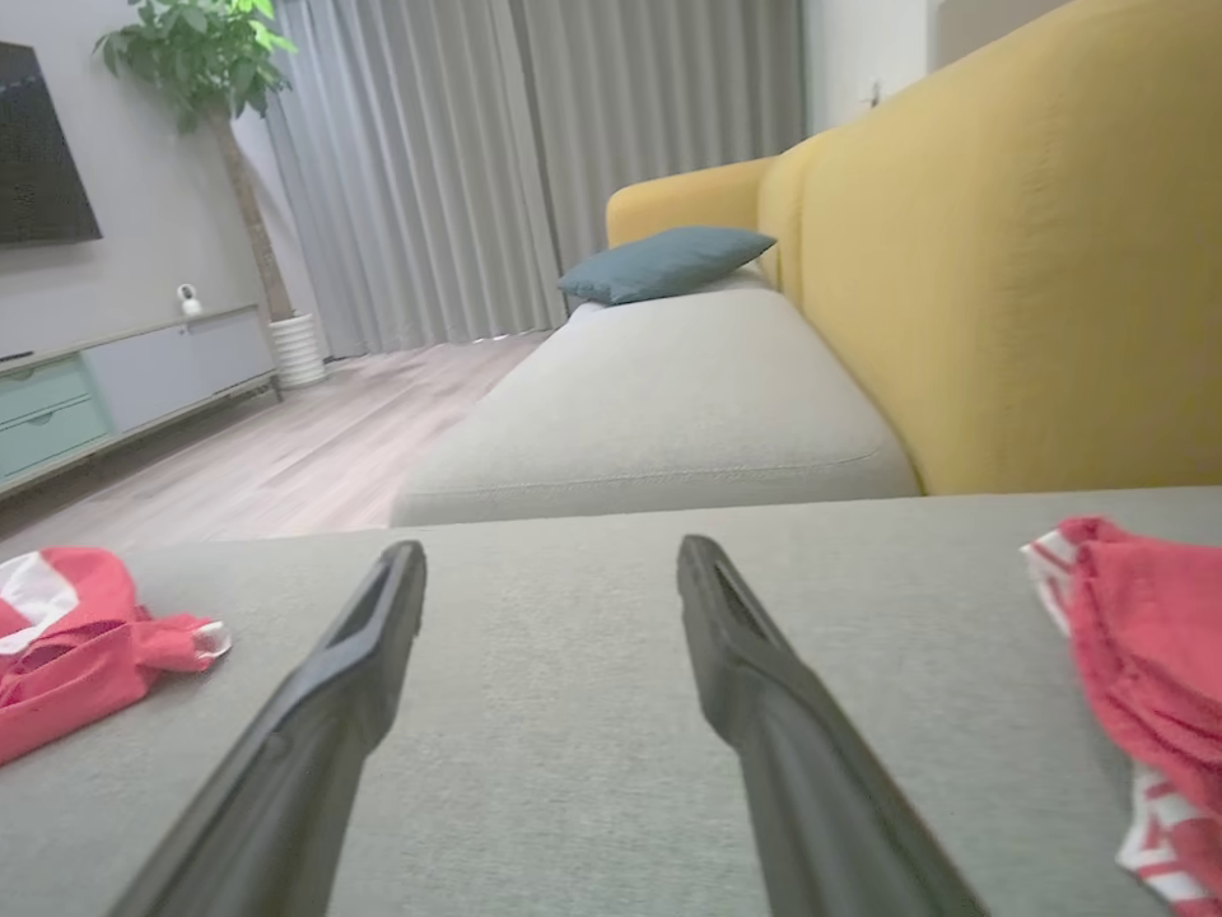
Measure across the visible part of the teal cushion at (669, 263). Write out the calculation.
Actual size: about 51.2 cm
Opposite edges: (575, 295), (759, 234)
Apparent size = sqrt((759 - 575)^2 + (295 - 234)^2) = 194 px
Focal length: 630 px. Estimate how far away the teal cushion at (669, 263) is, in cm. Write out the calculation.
Depth = focal length * actual size / apparent size = 630 * 51.2 / 194 = 166.3 cm
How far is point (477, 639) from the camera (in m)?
0.330
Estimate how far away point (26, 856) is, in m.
0.258
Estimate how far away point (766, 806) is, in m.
0.072
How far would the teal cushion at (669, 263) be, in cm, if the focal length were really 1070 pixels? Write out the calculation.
Depth = focal length * actual size / apparent size = 1070 * 51.2 / 194 = 282.4 cm
